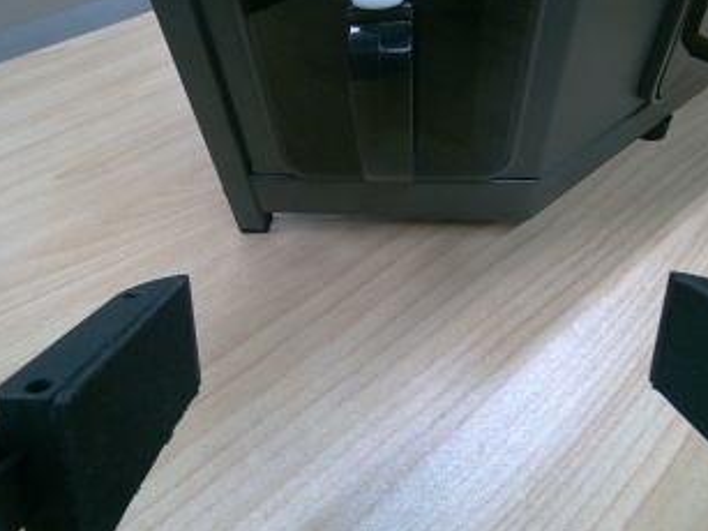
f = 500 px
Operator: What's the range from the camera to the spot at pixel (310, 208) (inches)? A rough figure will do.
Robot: 8
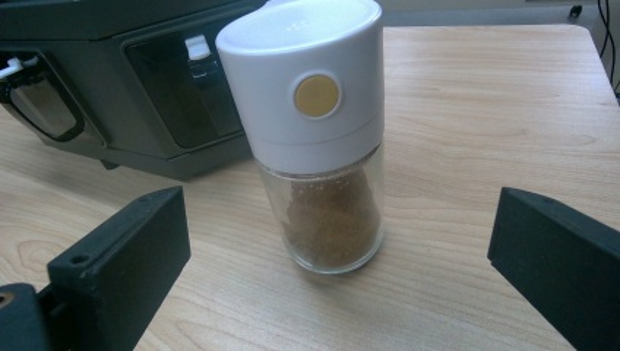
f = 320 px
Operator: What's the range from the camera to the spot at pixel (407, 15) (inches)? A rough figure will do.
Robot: 62
